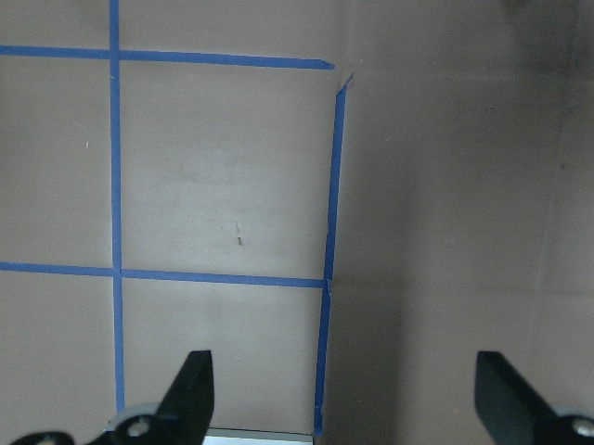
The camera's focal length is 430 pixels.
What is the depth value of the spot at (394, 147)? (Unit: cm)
46
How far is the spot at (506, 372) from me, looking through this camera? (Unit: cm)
12
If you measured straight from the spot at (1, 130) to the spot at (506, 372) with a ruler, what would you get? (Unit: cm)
53
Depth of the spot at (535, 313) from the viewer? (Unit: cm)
49
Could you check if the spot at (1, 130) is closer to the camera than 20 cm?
No
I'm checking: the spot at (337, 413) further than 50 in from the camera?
No
